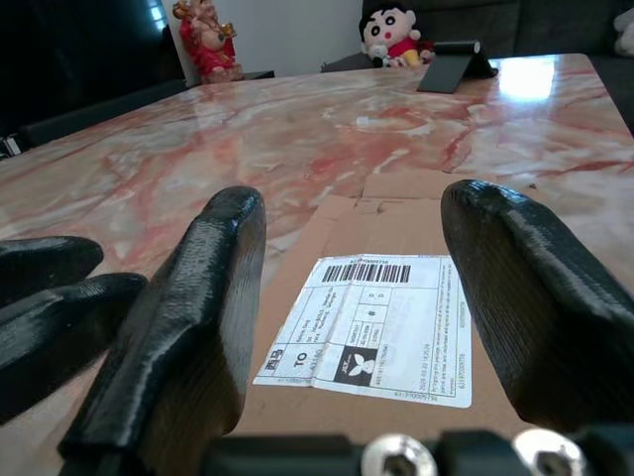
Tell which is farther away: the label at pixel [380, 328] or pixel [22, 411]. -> The label at pixel [380, 328] is further away.
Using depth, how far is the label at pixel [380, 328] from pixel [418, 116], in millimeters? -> Straight line: 389mm.
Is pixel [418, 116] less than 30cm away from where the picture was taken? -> no
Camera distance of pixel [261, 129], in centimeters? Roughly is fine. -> 60cm or so.
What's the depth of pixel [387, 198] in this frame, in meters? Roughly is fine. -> Around 0.34m.
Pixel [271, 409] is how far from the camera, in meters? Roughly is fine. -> Around 0.18m.
